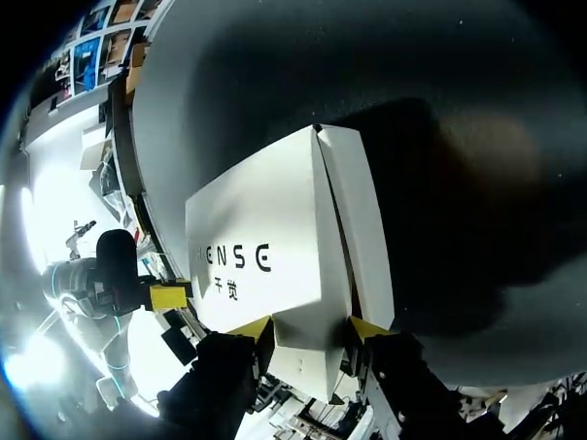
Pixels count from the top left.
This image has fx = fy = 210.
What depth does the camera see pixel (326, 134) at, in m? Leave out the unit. 0.089
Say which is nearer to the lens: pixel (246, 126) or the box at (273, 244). box at (273, 244)
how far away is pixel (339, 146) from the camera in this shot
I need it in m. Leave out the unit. 0.091
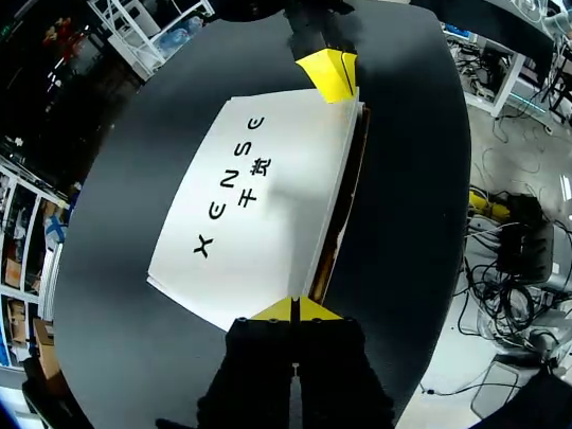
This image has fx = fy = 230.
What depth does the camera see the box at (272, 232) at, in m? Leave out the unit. 0.138
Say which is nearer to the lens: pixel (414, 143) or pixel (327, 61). pixel (327, 61)
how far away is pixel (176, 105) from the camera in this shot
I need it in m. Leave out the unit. 0.324
